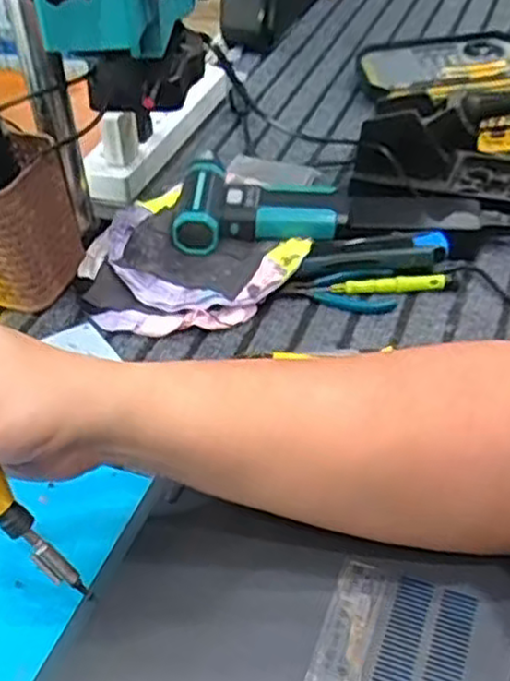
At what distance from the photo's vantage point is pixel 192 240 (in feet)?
2.018

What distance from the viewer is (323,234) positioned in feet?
2.002

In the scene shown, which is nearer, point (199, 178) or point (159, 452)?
point (159, 452)

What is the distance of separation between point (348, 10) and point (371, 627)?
3.290 feet

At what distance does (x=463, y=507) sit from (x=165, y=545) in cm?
15.6

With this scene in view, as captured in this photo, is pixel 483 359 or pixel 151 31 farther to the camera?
pixel 151 31

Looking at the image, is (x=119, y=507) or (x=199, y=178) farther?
(x=199, y=178)

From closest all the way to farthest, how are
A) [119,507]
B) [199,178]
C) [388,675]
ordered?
[388,675] → [119,507] → [199,178]

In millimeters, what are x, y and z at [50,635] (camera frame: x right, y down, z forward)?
(-111, 160, 359)

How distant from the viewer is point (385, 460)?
0.340m

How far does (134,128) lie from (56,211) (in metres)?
0.182

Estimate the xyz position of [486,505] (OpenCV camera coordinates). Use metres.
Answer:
(0.112, 0.081, 0.343)

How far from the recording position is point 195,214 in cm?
59.8

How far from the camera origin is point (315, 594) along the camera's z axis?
353mm

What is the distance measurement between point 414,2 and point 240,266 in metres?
0.782

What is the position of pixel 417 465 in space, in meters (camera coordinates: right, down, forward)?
(0.077, 0.061, 0.340)

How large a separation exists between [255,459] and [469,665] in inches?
5.63

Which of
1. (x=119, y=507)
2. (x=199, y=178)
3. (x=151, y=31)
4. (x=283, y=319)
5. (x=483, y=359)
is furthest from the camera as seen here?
(x=199, y=178)

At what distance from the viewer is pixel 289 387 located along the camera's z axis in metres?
0.345

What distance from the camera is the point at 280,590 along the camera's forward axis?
0.355 metres

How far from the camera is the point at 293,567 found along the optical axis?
36.7 centimetres

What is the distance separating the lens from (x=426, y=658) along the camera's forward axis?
0.330 metres

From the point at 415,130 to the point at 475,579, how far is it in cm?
41.7
